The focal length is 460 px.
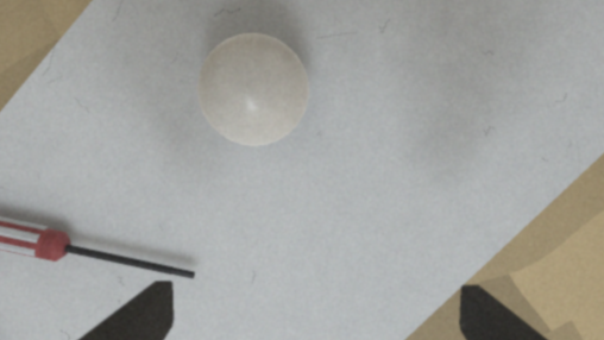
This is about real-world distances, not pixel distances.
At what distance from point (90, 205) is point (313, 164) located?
0.10 m

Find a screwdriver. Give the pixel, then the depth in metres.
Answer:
(21, 238), 0.200 metres

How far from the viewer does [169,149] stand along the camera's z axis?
20.5 centimetres

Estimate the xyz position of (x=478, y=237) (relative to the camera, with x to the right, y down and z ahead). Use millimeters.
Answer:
(80, 30, 207)

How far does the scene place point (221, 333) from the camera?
0.22 m

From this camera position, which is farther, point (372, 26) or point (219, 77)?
point (372, 26)

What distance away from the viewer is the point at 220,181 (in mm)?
206

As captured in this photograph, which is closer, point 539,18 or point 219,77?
point 219,77

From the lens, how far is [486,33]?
0.19 metres

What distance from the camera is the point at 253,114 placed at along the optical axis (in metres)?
0.16

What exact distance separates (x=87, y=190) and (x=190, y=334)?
3.25 inches

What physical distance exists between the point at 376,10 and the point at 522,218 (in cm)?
11.3

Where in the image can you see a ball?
(252, 89)

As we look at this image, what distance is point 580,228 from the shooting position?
0.20 m

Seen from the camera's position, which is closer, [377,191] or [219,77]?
[219,77]

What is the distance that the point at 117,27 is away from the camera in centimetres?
19.6

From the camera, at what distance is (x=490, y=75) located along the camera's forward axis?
19.4 cm

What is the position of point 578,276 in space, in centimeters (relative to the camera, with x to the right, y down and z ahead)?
(12.6, 4.9, 20.9)
